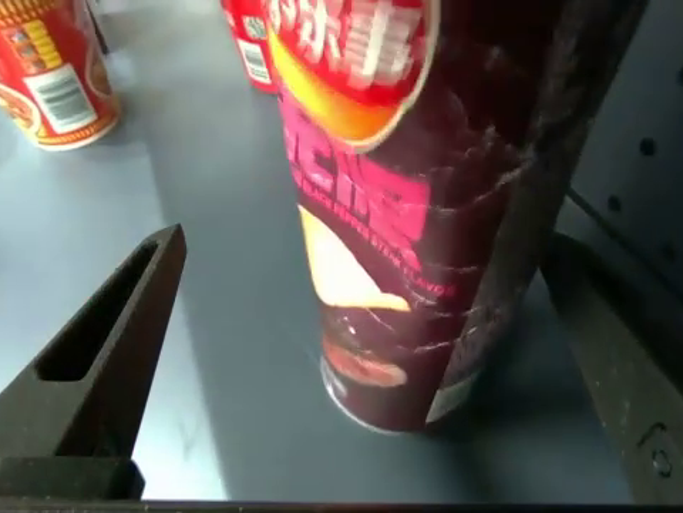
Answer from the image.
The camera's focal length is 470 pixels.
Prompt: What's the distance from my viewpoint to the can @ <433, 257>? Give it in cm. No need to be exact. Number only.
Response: 10

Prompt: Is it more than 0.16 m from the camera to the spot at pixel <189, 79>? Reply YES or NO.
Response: YES

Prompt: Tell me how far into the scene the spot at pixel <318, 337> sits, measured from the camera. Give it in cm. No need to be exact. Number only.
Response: 23

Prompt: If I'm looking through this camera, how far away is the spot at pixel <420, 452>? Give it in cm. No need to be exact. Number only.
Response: 20

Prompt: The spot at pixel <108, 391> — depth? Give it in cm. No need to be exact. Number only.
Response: 8

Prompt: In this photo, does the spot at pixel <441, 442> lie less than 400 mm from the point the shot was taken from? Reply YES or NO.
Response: YES

